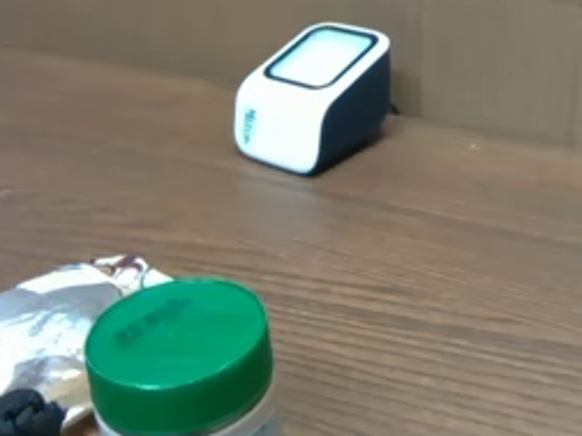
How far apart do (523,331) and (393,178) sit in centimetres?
20.7

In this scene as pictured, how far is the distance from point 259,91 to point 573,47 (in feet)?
0.842

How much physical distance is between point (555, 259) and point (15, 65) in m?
0.665

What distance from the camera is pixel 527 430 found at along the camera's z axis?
1.121 ft

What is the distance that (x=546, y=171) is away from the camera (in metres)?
0.570

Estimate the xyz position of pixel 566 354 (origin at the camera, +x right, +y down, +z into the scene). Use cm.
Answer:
(14.6, 7.3, 38.2)

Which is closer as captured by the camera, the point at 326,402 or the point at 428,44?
the point at 326,402

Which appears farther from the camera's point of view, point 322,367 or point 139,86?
point 139,86

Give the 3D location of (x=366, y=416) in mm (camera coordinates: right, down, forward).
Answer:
(37, 94, 363)

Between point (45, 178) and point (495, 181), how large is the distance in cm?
34.7

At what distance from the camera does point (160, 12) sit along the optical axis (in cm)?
84.7

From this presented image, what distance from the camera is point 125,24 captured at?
89.0cm

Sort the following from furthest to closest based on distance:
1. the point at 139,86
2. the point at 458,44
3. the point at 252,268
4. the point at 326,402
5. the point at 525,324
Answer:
the point at 139,86 > the point at 458,44 > the point at 252,268 > the point at 525,324 > the point at 326,402

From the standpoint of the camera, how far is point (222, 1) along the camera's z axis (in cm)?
78.2

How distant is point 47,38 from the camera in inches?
38.98

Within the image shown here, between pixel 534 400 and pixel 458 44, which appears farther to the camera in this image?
pixel 458 44

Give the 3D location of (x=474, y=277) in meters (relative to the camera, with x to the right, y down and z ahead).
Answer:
(0.113, 0.037, 0.453)

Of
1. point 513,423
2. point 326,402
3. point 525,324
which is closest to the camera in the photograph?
point 513,423

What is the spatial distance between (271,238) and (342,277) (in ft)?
0.225

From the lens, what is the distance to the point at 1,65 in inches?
35.29

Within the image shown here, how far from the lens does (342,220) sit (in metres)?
0.529

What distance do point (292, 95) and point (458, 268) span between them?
0.204m

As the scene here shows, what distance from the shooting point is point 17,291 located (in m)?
0.414
